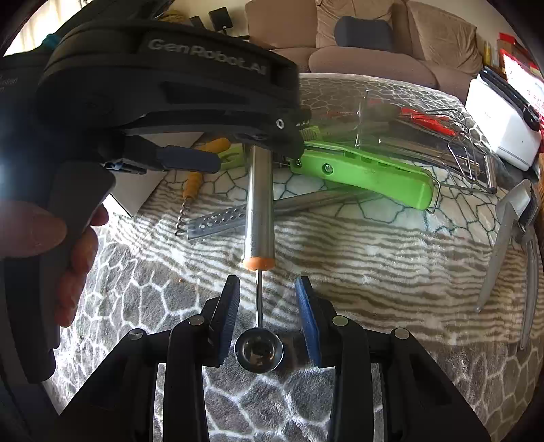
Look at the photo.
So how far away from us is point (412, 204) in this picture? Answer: around 118 millimetres
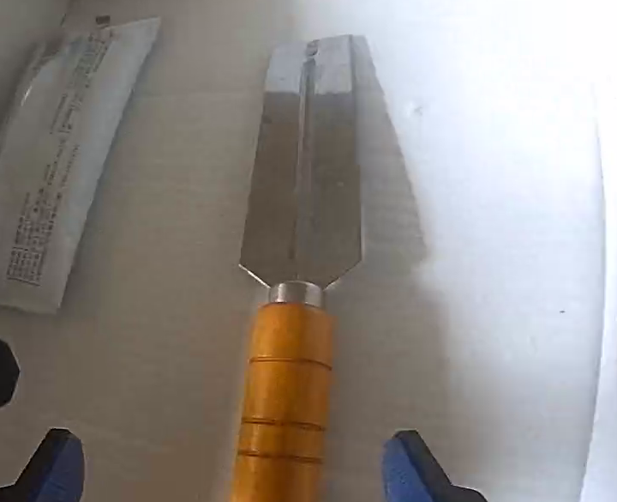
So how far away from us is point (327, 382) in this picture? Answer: around 172 millimetres
